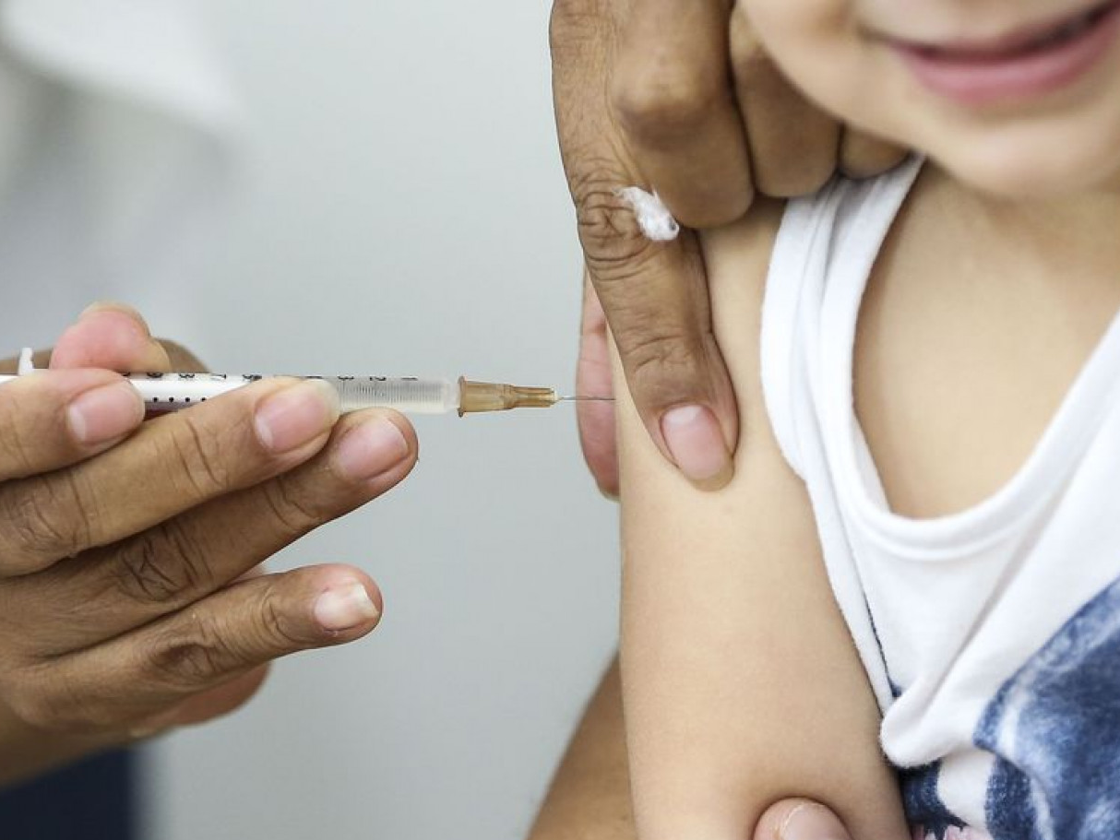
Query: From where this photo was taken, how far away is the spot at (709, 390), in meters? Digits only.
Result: 0.499
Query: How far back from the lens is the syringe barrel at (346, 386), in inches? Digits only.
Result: 21.2
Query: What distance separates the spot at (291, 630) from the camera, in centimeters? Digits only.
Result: 52.4
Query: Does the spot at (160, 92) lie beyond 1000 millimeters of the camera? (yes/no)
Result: No
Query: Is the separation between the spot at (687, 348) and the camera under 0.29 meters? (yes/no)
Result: No
